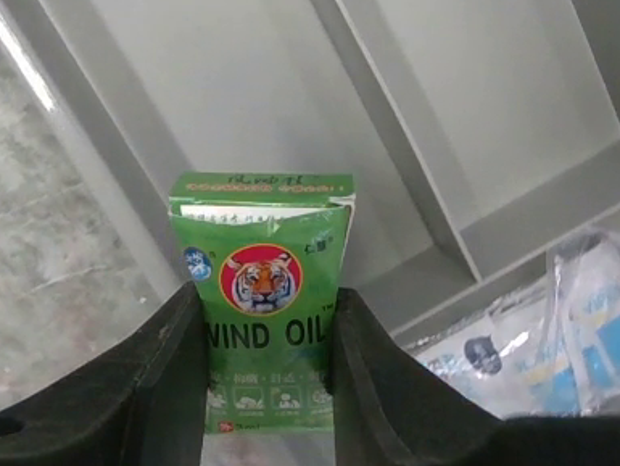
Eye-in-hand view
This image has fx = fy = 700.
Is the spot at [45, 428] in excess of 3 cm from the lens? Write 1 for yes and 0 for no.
1

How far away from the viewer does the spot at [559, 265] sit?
~21.0 cm

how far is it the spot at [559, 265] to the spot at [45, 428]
~17.0 cm

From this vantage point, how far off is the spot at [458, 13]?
~19.5 cm

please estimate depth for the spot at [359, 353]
~10.4 cm

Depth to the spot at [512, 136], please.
~20.7 cm

